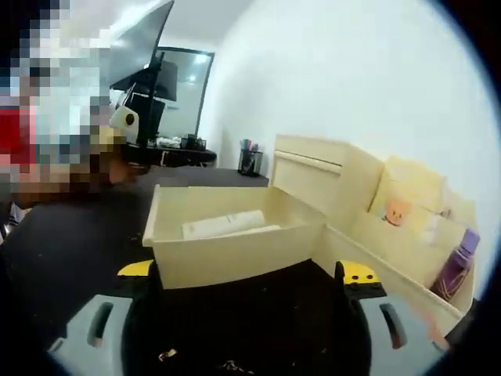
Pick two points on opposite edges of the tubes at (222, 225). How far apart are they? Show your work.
Actual size ~ 11.2 cm
Opposite edges: (183, 233), (264, 217)
Size in the image = sqrt((264 - 183)**2 + (233 - 217)**2) = 83 px
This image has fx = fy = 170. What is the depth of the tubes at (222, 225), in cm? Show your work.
Depth = focal length * actual size / size in the image = 170 * 11.2 / 83 = 22.9 cm
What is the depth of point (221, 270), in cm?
12.9
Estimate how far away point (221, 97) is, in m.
1.317
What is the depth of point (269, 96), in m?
0.647
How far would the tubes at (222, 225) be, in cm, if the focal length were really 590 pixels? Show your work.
Depth = focal length * actual size / size in the image = 590 * 11.2 / 83 = 79.6 cm
